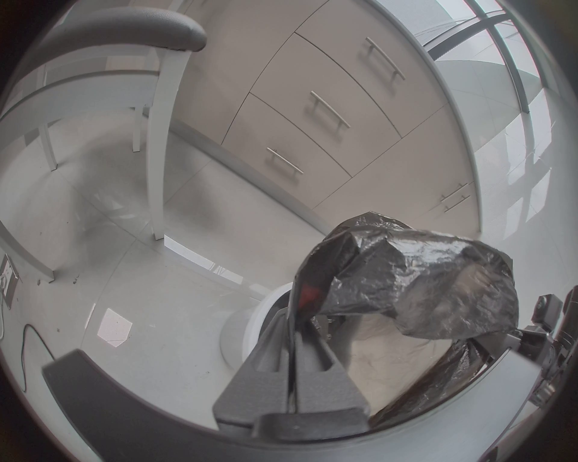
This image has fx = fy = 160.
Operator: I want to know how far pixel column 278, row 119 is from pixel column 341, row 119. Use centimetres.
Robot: Somewhere around 19.4cm.
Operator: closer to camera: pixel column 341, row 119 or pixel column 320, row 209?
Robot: Pixel column 341, row 119, by the look of it.
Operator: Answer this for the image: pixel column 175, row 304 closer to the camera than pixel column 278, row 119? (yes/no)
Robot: yes
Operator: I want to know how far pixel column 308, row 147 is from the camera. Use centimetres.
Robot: 48.2cm, roughly.
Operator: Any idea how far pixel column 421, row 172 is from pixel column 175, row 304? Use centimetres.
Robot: Roughly 87.2cm in a straight line.
